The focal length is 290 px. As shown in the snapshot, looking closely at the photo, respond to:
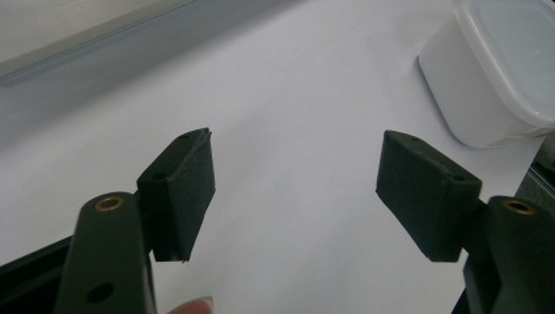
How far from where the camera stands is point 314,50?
25.6cm

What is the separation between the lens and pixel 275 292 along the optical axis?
171mm

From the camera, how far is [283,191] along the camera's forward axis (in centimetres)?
19.8

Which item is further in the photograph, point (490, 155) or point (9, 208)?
point (490, 155)

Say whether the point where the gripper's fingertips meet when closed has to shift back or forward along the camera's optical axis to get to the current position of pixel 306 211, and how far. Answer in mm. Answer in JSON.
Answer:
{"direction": "forward", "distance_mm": 89}

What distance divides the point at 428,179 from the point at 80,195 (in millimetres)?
180

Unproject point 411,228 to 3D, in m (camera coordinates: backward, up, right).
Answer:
(-0.091, -0.023, 0.043)

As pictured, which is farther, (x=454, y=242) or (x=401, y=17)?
(x=401, y=17)

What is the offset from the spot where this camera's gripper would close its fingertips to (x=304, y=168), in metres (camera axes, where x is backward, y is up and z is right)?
(-0.101, -0.013, 0.015)

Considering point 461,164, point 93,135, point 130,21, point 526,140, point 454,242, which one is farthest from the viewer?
point 526,140

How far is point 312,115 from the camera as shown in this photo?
228 mm

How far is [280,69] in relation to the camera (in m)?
0.238

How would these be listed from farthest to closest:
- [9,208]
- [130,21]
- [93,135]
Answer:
1. [130,21]
2. [93,135]
3. [9,208]

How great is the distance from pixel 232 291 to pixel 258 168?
0.080 metres

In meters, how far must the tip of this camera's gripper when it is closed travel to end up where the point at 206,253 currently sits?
0.100

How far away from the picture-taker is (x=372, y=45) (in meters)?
0.279

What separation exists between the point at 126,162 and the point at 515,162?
0.335 meters

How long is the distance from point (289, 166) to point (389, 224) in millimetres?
85

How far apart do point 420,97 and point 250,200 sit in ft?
0.634

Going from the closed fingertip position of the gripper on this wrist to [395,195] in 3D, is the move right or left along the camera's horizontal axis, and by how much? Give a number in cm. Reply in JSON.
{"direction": "right", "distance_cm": 3.7}

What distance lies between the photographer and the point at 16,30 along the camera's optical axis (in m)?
0.179

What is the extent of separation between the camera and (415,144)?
0.308ft

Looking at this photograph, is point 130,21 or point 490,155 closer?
point 130,21

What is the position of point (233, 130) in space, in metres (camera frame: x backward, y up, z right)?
(-0.206, 0.020, -0.032)

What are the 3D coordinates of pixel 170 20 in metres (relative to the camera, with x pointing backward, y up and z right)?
(-0.229, 0.111, -0.086)

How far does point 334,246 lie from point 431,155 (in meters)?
0.122

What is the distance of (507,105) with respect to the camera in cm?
22.0
